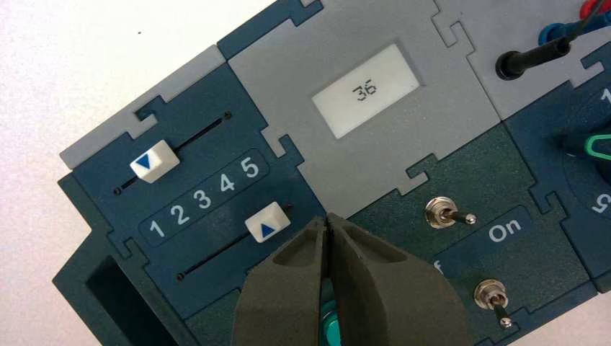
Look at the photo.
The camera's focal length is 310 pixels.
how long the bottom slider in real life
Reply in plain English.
around 1.9 centimetres
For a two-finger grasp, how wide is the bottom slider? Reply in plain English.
Close to 1.4 centimetres.
